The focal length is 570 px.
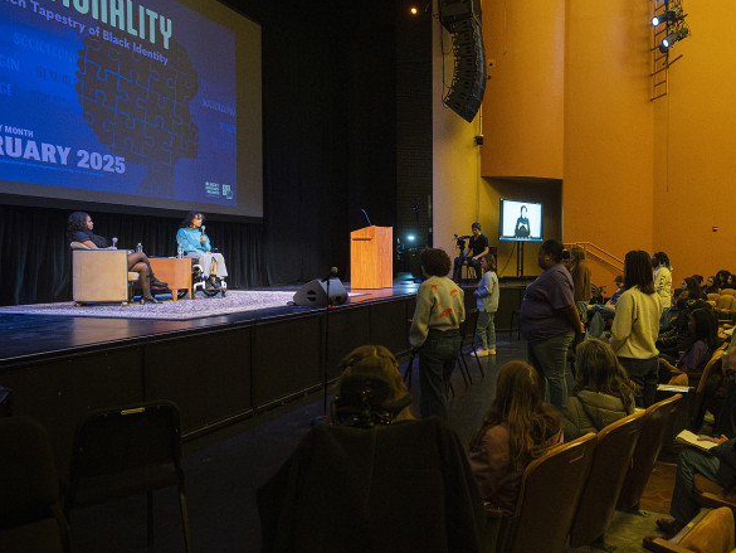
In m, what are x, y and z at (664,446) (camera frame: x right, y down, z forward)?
(1.96, 1.12, 3.57)

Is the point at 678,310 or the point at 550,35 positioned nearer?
the point at 678,310

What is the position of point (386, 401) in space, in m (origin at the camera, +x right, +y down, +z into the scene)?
(0.07, 0.37, 1.75)

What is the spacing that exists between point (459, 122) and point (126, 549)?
9.64 metres

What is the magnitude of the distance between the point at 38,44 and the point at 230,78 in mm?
2997

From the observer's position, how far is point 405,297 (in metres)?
6.99

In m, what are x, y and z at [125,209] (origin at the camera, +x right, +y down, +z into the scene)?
(-2.69, -0.80, 7.12)

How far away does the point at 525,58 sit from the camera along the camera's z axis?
10.8m

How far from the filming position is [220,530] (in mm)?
2999

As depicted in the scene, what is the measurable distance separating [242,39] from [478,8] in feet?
12.2

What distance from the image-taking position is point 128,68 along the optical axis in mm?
6858

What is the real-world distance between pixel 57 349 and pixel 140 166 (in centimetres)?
420

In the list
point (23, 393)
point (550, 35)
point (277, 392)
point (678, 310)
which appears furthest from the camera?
point (550, 35)

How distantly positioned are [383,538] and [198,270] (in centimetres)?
647

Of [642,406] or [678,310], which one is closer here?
[642,406]

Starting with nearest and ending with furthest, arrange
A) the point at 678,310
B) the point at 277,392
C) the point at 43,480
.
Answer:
the point at 43,480 → the point at 277,392 → the point at 678,310

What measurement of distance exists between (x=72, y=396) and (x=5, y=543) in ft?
5.47

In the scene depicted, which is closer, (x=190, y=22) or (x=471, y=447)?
(x=471, y=447)

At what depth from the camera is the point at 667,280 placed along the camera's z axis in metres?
6.19

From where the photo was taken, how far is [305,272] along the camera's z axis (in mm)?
11157

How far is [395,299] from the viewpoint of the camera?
22.1ft

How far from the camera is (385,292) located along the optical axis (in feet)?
24.4

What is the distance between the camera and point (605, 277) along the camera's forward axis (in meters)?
10.7
